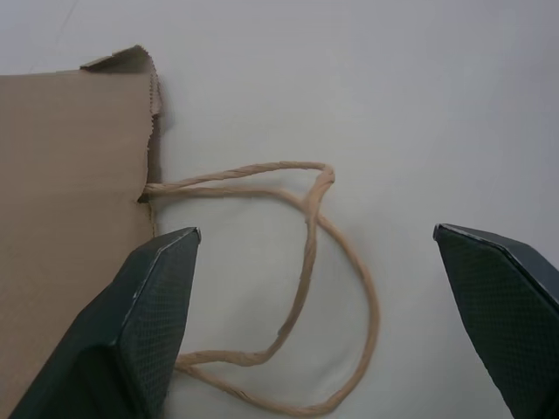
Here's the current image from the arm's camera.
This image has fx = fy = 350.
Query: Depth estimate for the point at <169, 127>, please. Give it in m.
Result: 0.174
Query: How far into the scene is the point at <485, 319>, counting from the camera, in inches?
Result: 3.1
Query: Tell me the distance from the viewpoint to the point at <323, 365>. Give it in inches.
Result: 4.6
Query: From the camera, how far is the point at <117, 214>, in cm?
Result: 14.0
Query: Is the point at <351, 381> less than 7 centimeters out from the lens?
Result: No.
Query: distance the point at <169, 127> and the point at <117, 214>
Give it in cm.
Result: 5.6
